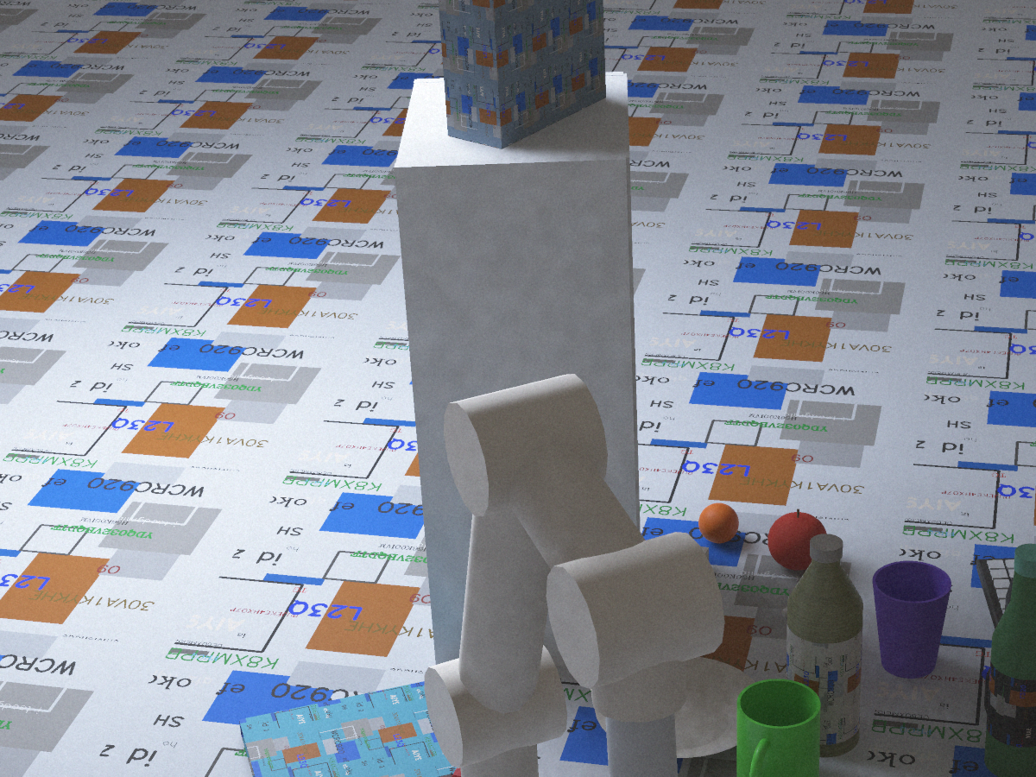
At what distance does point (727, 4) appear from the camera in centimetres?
407.2

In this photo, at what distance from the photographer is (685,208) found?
318.7cm

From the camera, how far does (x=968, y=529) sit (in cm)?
233.6

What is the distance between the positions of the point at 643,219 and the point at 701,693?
1.21 meters

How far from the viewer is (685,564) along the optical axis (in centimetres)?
143.5

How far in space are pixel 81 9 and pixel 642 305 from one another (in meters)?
1.85

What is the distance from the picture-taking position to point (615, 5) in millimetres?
4104

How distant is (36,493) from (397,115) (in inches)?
51.36

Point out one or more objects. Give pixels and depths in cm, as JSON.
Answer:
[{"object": "bottle", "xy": [828, 643], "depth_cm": 193.0}, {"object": "cup", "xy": [910, 615], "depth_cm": 205.0}]

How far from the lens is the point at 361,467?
253.1cm

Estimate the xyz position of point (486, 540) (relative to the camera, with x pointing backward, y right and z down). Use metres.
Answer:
(-1.599, -0.024, 0.116)

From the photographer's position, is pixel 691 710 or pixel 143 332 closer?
pixel 691 710

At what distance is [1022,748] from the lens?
1.93m

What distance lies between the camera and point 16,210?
3319mm

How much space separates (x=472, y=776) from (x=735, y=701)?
37.2 cm

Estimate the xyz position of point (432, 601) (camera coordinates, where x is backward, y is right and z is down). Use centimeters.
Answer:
(-211.3, -8.6, 21.4)

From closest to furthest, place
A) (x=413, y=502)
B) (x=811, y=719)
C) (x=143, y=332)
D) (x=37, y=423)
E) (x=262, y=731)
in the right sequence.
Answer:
1. (x=811, y=719)
2. (x=262, y=731)
3. (x=413, y=502)
4. (x=37, y=423)
5. (x=143, y=332)

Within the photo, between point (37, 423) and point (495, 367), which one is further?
point (37, 423)
